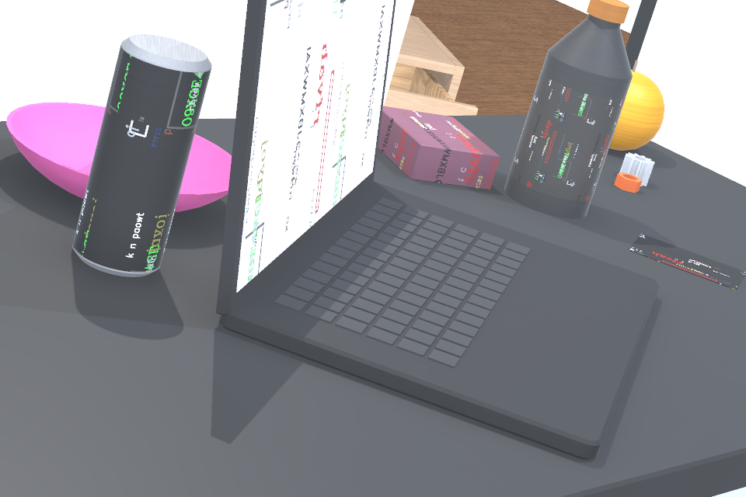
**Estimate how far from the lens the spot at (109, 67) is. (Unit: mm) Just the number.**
1720

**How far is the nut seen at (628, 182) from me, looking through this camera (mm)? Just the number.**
1585

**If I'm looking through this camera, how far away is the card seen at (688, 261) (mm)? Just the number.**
1443

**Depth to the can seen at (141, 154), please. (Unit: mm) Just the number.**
1069

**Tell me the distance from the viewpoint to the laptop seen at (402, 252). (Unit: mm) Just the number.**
1236

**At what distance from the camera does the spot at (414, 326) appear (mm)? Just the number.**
1117

